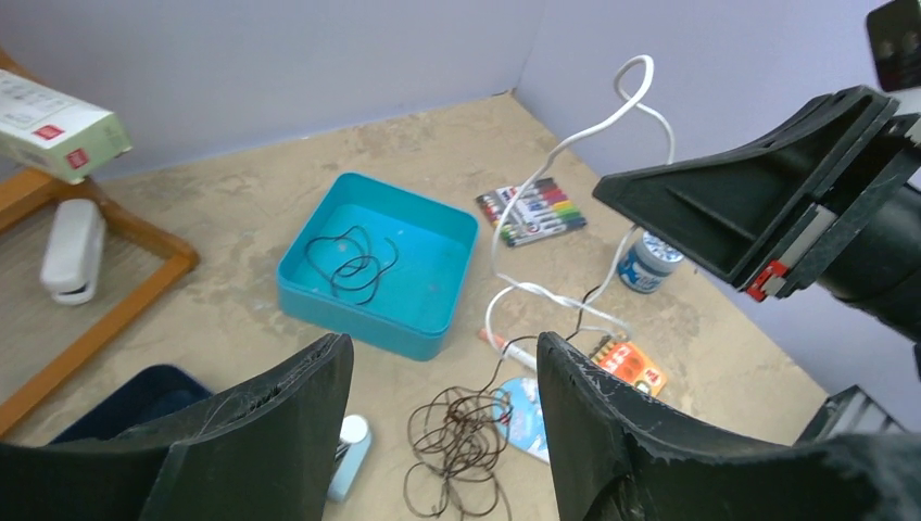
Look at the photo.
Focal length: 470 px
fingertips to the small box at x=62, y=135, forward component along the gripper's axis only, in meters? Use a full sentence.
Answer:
The approach depth from the fingertips to the small box at x=62, y=135 is about 0.205 m.
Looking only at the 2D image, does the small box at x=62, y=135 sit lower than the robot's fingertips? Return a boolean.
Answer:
False.
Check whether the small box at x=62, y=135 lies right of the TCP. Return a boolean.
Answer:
false
